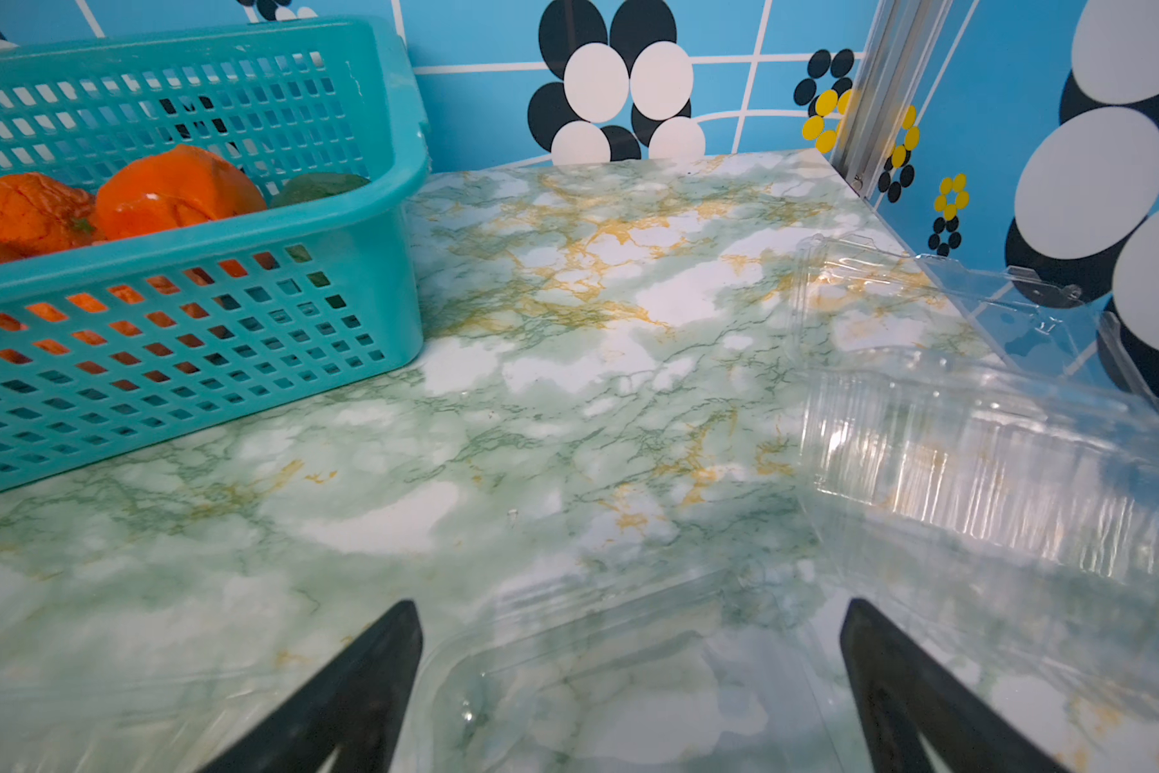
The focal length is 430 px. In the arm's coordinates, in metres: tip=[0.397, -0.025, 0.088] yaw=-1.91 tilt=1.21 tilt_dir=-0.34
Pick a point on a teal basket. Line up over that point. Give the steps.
Teal basket: pixel (142, 339)
Going straight down, the gripper lands at: (616, 692)
Error right in the picture ~ -0.186 m
Error up in the picture ~ 0.094 m
Picture right, in the arm's axes = (cos(yaw), sin(yaw)) = (cos(-1.91), sin(-1.91)) = (-0.333, -0.943)
Picture up, in the arm's axes = (-sin(yaw), cos(yaw)) = (0.943, -0.333)
Move = error right * picture right + error up * picture up = -0.186 * (-0.333, -0.943) + 0.094 * (0.943, -0.333) = (0.151, 0.144) m
Target = tip + move = (0.397, -0.025) + (0.151, 0.144) = (0.548, 0.119) m
Distance to move = sqrt(0.151**2 + 0.144**2) = 0.209 m
Lined up before the move (within 0.02 m)? 0.209 >= 0.02, so no
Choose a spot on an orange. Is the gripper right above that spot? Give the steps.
Orange: pixel (177, 189)
Going straight down, the gripper lands at: (616, 692)
Error right in the picture ~ -0.246 m
Error up in the picture ~ 0.203 m
Picture right, in the arm's axes = (cos(yaw), sin(yaw)) = (cos(-1.91), sin(-1.91)) = (-0.333, -0.943)
Picture up, in the arm's axes = (-sin(yaw), cos(yaw)) = (0.943, -0.333)
Move = error right * picture right + error up * picture up = -0.246 * (-0.333, -0.943) + 0.203 * (0.943, -0.333) = (0.273, 0.164) m
Target = tip + move = (0.397, -0.025) + (0.273, 0.164) = (0.670, 0.139) m
Distance to move = sqrt(0.273**2 + 0.164**2) = 0.318 m
Lined up (within 0.02 m)? 0.318 >= 0.02, so no
